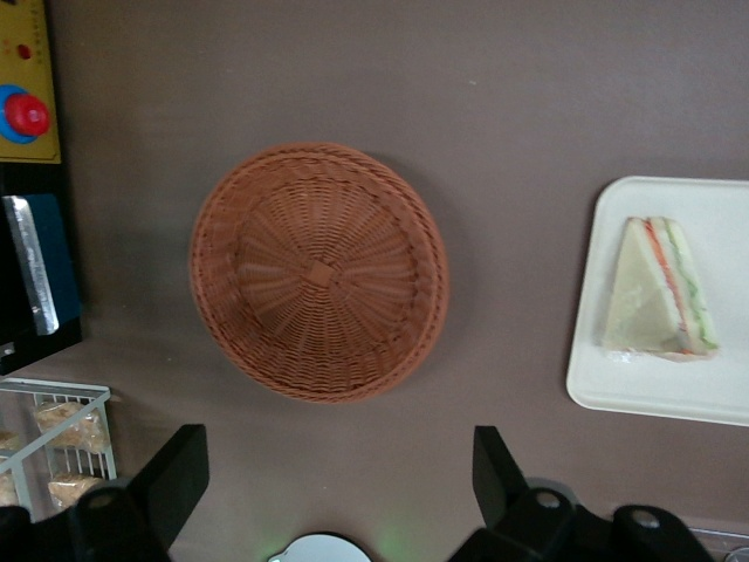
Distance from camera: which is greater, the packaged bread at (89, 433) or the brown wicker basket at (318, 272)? My answer is the packaged bread.
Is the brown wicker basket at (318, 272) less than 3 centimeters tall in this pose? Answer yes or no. no
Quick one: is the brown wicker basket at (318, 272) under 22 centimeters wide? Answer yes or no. no
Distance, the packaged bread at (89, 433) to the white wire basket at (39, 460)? approx 14.2 centimeters
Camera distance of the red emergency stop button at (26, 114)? Somewhere near 47.1 centimeters.
